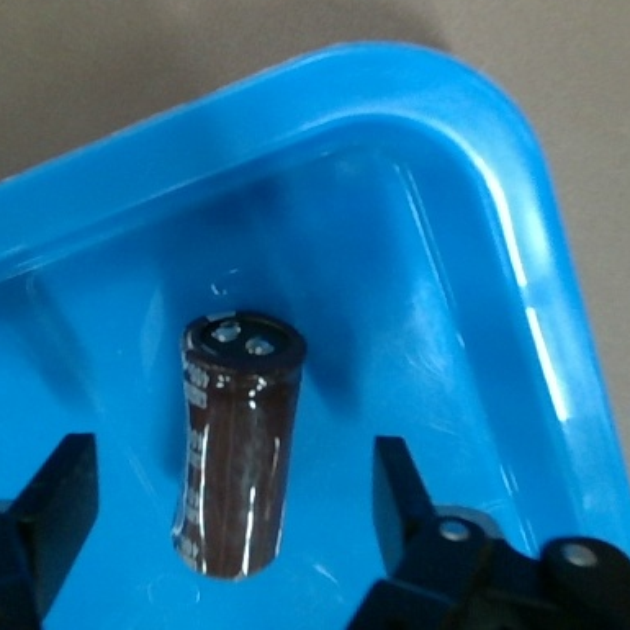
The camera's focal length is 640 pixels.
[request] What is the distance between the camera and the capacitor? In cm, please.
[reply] From the viewpoint of this photo, the capacitor is 14.5 centimeters away.
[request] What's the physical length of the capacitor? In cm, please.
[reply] The length of the capacitor is about 6.7 centimeters.
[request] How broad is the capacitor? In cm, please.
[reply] The capacitor measures 2.4 centimeters across.
